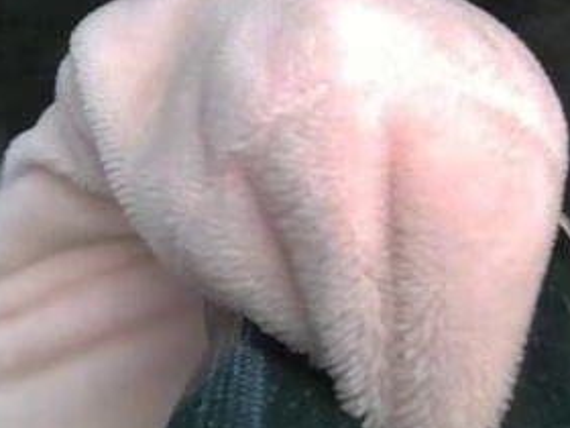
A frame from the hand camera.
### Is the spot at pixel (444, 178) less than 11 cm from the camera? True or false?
true

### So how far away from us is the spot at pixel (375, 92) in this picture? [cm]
6.3 cm or so.

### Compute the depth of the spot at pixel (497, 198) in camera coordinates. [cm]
The camera is 6.2 cm from the spot at pixel (497, 198).

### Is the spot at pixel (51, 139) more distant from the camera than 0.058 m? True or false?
true

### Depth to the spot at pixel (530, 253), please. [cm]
Estimated at 6.3 cm.

